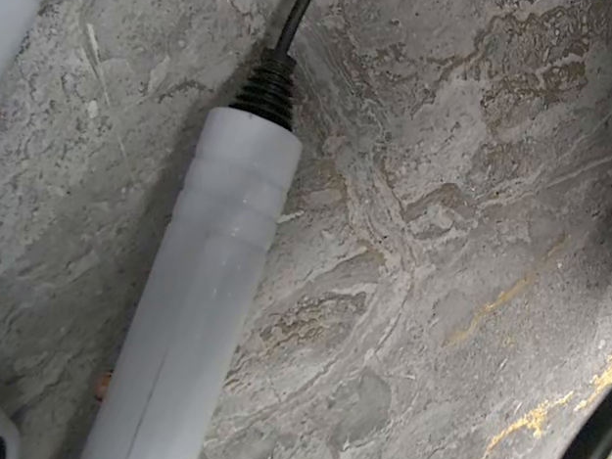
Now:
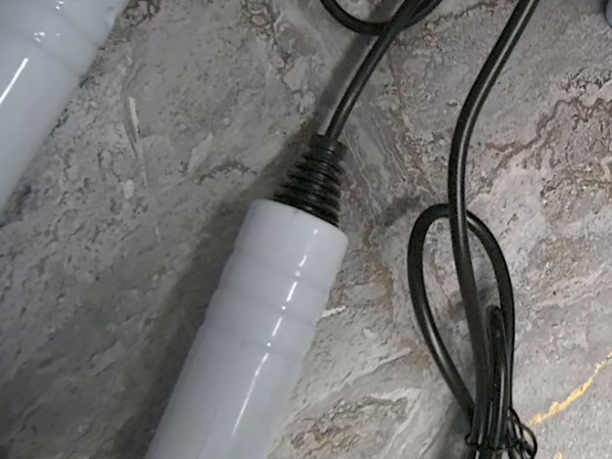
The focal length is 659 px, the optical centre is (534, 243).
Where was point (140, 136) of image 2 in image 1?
[100, 60]
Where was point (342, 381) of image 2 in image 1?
[304, 278]
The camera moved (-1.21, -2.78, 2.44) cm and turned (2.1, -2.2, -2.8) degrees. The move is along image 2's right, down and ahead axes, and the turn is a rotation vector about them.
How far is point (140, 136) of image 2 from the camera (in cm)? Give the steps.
Same point in image 1: (100, 60)
Lens distortion: small, but non-square pixels can throw off triangulation
Depth ≈ 23.1 cm
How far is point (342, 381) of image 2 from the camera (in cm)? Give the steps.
Same point in image 1: (304, 278)
Lens distortion: small, but non-square pixels can throw off triangulation
Depth ≈ 23.6 cm
